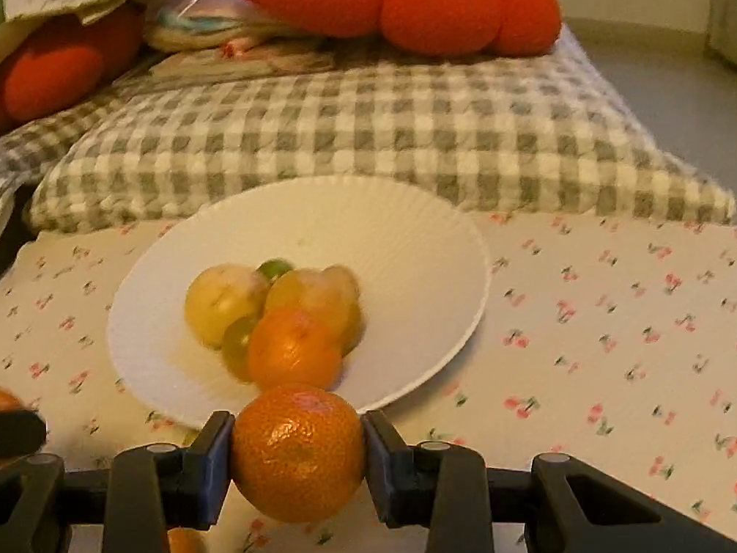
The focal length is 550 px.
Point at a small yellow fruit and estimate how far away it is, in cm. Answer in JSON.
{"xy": [226, 293], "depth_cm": 28.5}
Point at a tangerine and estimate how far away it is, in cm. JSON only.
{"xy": [299, 446], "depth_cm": 11.8}
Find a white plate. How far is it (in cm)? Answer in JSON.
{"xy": [417, 257], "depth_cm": 31.2}
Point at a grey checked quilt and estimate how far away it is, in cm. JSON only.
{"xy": [490, 135], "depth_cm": 37.1}
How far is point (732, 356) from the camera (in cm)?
24.1
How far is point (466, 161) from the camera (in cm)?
37.3
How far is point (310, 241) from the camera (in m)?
0.358
